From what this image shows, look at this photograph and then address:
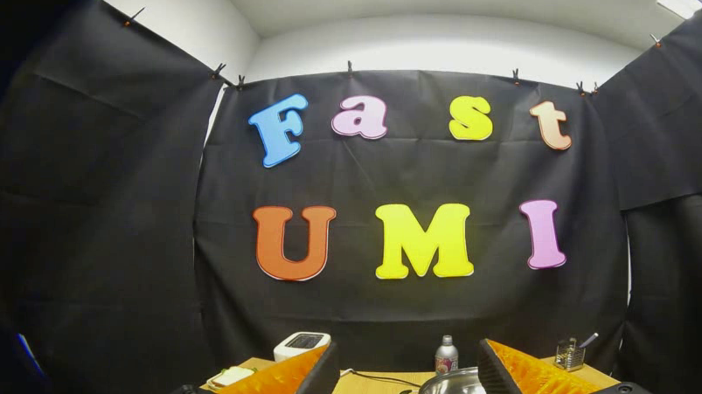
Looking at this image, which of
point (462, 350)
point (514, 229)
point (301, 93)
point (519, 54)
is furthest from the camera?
point (519, 54)

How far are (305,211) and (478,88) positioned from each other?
1.00 meters

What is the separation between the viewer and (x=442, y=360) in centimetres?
56.8

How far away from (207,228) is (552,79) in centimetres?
199.7

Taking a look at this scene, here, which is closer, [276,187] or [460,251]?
[460,251]

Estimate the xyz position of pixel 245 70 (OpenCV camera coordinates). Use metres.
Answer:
(-0.791, -1.008, 1.688)

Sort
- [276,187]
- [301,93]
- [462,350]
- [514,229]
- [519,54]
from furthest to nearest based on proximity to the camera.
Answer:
1. [519,54]
2. [301,93]
3. [276,187]
4. [514,229]
5. [462,350]

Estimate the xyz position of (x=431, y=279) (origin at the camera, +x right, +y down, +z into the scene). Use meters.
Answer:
(0.272, 0.323, 0.897)

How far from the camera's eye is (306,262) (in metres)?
0.98

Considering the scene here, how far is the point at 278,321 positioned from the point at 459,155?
1.00 meters

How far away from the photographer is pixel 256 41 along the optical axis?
182.8 centimetres

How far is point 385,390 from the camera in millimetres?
604

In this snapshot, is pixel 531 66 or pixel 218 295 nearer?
pixel 218 295

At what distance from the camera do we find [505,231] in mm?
883

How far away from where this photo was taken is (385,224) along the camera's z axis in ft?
3.23

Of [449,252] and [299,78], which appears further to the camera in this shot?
[299,78]

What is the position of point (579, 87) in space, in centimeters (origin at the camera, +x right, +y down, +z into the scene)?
(115.3, -73.6, 102.4)

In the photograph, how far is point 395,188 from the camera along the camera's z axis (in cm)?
103.4

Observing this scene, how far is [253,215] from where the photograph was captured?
1.05m

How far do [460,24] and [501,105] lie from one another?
121.1cm

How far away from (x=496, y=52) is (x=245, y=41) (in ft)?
5.88

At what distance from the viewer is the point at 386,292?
0.91 meters

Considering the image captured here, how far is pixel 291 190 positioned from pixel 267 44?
157.2cm
